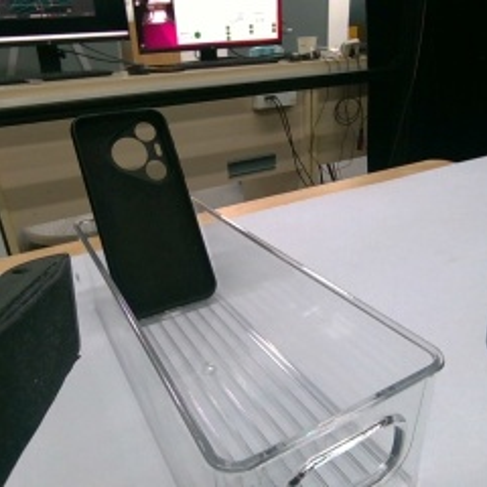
- Between the black phone case @ (159, 268) and the tray, what's closest to the camera?
- The tray.
- Judging by the image, how wide do you think the black phone case @ (159, 268) is? A rough figure will do.
- 8 centimeters.
- What size is the black phone case @ (159, 268) along its longest edge? A rough figure will do.
- 16 centimeters.
